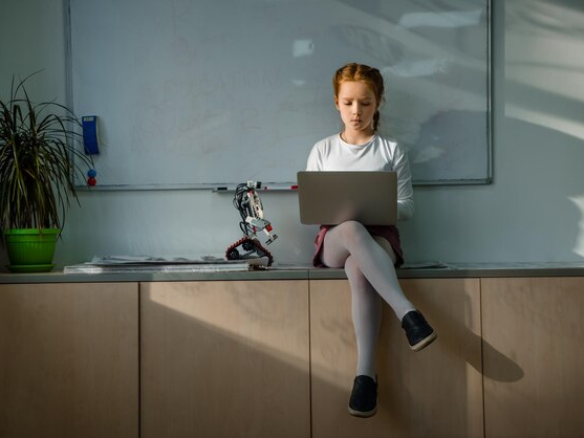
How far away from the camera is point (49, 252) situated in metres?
2.50

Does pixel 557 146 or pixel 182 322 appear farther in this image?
pixel 557 146

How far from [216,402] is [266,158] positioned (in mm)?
989

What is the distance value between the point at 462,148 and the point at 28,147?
5.54 feet

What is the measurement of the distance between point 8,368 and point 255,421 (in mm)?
863

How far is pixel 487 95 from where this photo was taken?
2.74 meters

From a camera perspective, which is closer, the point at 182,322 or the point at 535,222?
the point at 182,322

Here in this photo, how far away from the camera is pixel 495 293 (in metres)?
2.34

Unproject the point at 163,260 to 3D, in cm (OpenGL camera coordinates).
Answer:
(-46, -15, -242)

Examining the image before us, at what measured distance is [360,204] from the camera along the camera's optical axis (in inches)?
87.8

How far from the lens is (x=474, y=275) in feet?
7.66

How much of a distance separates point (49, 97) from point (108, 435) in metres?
1.37

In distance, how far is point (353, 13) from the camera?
2737 mm

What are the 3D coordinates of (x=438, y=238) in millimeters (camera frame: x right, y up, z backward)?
(599, -79, -2748)

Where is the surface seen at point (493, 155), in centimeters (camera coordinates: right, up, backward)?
(82, 26, -275)

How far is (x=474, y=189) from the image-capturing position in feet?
9.02

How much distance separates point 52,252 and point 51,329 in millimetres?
340

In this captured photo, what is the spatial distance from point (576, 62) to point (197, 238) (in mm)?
1709

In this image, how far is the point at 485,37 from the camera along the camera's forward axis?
2736 millimetres

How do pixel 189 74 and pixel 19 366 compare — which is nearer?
pixel 19 366

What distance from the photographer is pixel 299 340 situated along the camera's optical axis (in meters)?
2.32
